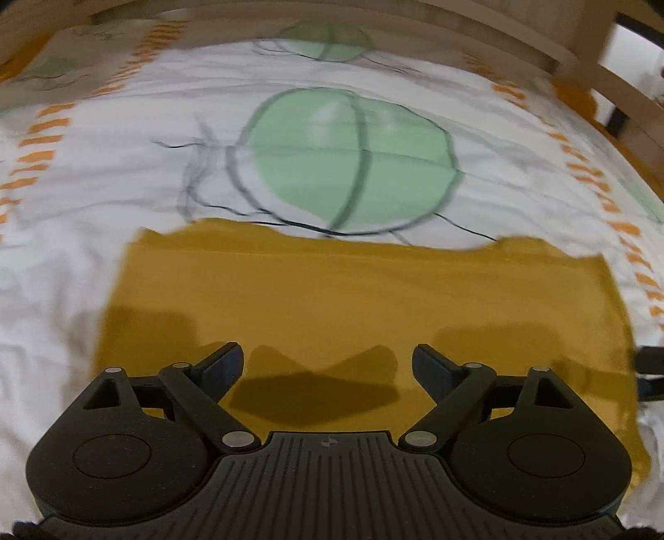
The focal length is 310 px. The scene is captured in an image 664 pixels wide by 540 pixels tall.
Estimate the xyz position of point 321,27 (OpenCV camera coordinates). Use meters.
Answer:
(-0.017, -0.589, 0.552)

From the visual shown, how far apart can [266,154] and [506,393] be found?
0.26m

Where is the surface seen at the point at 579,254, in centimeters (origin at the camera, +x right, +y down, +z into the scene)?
(26.3, -2.6, 24.5)

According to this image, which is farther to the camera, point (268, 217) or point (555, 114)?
point (555, 114)

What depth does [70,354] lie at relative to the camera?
0.463 ft

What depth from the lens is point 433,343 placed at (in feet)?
0.58

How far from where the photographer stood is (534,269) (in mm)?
211

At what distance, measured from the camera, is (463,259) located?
216 mm

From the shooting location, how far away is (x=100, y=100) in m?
0.28

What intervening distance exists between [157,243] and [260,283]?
0.08 m

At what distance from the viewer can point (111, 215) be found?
0.21m

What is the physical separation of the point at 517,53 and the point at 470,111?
74.9cm

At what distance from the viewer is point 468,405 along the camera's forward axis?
0.240 feet

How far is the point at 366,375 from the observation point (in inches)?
6.40

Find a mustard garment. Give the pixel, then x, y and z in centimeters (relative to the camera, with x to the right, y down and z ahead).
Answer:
[332, 290], at (0.2, 0.7, 19.1)

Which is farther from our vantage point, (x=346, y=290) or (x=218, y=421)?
(x=346, y=290)

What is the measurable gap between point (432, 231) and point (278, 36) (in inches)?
23.67

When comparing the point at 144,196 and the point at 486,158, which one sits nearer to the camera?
the point at 144,196
